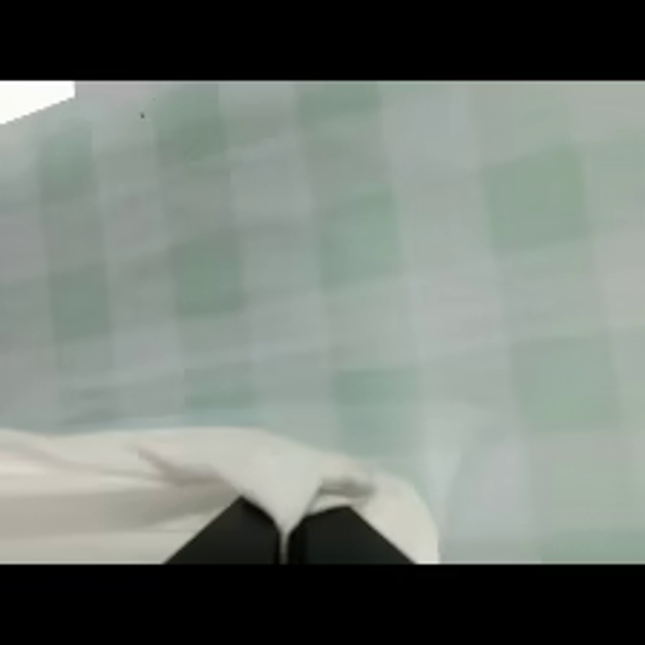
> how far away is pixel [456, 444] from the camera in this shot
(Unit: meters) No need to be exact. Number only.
0.28
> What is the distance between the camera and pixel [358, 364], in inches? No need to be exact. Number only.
12
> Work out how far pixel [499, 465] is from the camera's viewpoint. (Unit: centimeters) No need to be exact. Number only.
27
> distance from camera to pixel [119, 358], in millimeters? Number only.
349
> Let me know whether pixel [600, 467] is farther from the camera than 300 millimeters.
No
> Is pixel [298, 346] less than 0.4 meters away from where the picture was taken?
Yes
